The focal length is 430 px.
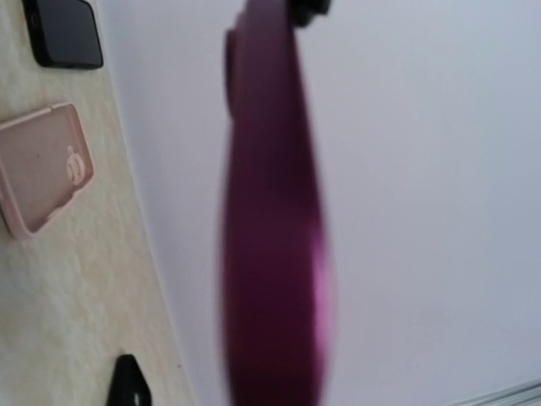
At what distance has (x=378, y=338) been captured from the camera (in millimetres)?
682

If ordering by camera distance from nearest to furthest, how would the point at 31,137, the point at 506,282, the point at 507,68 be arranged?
the point at 31,137 < the point at 507,68 < the point at 506,282

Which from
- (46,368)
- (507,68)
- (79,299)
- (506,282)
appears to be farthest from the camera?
(506,282)

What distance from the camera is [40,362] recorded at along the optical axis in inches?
10.04

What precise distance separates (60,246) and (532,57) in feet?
2.21

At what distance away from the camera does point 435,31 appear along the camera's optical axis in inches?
22.08

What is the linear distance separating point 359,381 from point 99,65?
0.63 m

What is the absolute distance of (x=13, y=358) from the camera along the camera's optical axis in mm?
227

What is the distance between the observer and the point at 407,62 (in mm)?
570

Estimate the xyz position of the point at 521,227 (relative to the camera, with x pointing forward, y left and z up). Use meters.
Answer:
(0.648, -0.421, -0.041)

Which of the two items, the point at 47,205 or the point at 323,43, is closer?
the point at 47,205

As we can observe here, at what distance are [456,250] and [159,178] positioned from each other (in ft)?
1.54

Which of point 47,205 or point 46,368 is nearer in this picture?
point 46,368

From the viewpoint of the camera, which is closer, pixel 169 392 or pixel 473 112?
pixel 169 392

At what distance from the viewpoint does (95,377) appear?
0.33m

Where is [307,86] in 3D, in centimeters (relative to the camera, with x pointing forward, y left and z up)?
(57.1, -5.5, 15.7)

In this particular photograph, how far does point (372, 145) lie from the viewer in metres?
0.60

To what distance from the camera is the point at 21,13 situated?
0.30 m

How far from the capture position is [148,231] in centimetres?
60.8

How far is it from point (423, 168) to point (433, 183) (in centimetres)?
2.9

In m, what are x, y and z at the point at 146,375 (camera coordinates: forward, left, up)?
(0.457, 0.135, -0.194)

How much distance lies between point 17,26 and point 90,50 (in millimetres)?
128

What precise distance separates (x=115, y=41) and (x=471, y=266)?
2.085 feet
